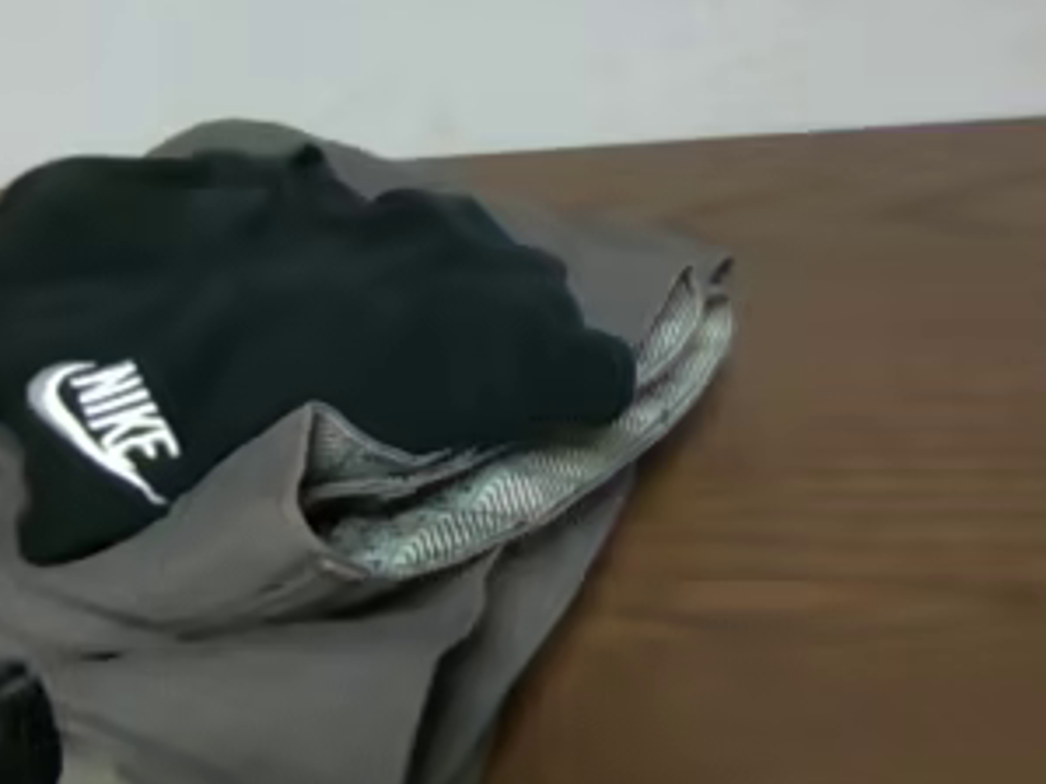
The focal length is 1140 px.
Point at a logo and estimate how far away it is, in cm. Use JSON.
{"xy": [106, 418], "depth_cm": 25.8}
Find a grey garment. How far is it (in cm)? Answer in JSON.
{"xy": [292, 719], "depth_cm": 22.3}
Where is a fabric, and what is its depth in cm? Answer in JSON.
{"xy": [176, 295], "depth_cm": 29.7}
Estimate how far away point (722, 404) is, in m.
0.417
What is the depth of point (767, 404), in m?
0.415
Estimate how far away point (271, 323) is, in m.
0.283
